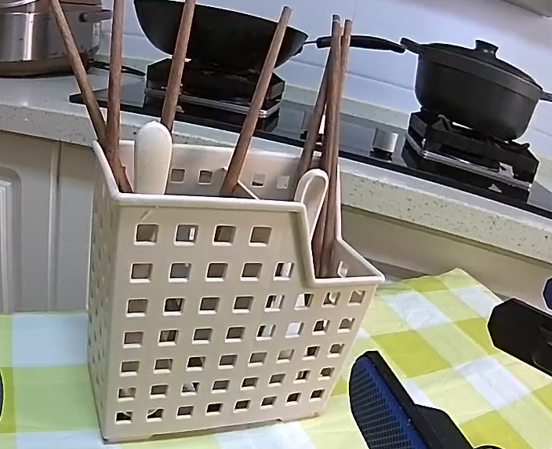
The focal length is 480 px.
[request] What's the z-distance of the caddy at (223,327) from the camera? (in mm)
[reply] 225 mm
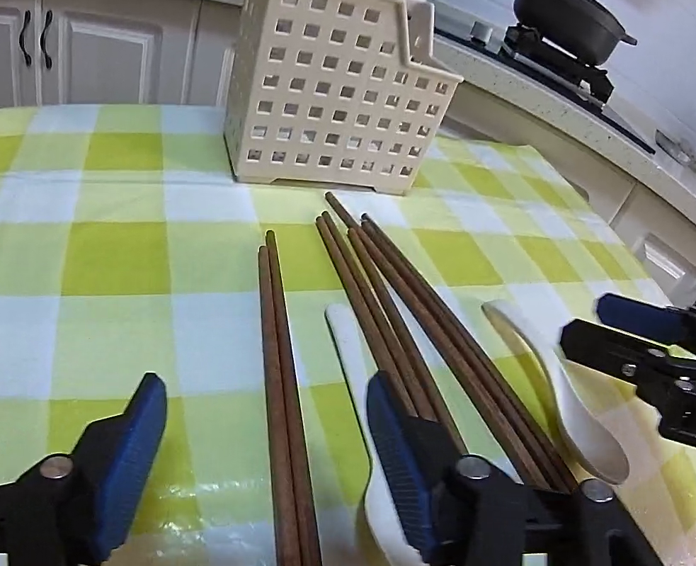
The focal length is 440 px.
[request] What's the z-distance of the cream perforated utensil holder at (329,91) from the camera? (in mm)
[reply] 255 mm
